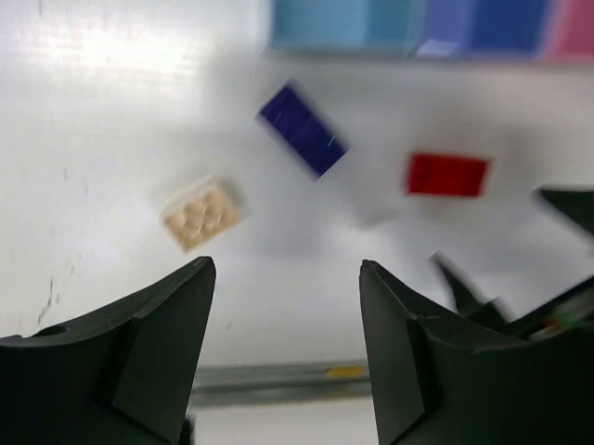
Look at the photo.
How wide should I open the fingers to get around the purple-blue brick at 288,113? 2.7 cm
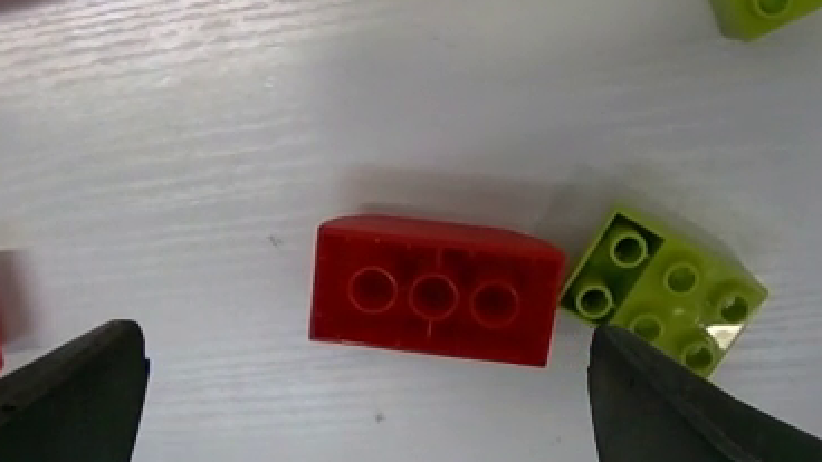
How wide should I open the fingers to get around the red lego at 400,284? 3.5 cm
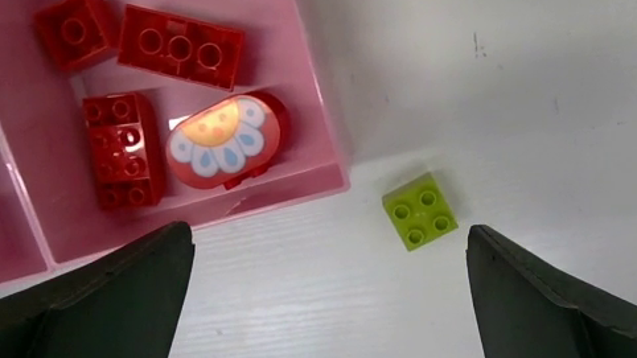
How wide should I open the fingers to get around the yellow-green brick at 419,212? 3.1 cm
